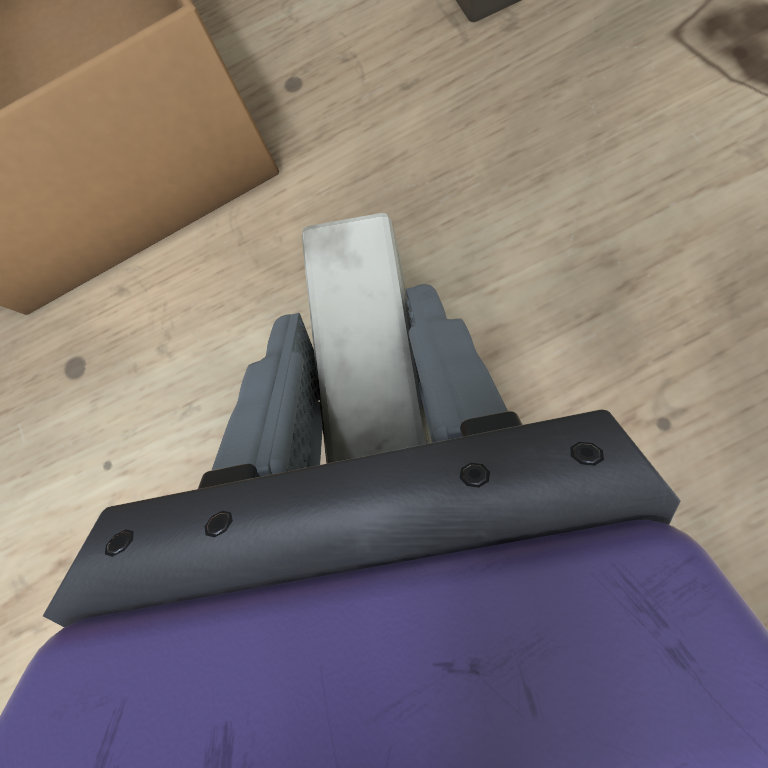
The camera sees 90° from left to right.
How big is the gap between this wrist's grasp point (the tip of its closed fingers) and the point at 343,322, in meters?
0.018

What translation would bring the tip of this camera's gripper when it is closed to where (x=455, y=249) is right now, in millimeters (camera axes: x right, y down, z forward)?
(49, -54, 63)

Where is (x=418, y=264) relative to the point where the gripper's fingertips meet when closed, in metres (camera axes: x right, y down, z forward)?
(0.028, -0.046, 0.063)

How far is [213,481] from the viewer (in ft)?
0.273

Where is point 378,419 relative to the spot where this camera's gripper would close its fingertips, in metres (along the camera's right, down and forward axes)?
(0.007, 0.033, -0.025)

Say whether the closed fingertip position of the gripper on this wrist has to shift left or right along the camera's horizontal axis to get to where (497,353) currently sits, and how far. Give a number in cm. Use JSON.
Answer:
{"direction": "right", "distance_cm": 6.9}

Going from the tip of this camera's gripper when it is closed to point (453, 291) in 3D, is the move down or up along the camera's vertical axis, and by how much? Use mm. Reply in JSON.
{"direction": "up", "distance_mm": 30}

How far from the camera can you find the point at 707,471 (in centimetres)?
18.0

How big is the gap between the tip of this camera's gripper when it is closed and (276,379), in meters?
0.049

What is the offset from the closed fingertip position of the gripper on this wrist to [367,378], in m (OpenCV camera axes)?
(0.004, 0.019, -0.022)

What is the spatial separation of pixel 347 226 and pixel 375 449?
8.2 centimetres

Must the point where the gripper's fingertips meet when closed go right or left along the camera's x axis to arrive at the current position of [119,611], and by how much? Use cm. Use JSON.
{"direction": "left", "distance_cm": 3.1}

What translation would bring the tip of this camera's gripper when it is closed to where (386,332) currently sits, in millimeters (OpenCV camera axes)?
(10, 3, -19)

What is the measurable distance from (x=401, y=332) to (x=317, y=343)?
0.097 ft

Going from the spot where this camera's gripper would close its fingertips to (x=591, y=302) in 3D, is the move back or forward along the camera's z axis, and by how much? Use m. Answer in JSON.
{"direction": "forward", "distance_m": 0.049}

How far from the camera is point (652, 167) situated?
0.693 ft

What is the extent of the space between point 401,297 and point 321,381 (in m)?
0.041

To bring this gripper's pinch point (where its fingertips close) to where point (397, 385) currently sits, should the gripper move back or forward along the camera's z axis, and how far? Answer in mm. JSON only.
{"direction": "back", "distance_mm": 23}

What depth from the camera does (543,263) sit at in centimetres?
20.8

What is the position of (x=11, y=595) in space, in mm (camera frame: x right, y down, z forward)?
(-198, 113, 204)
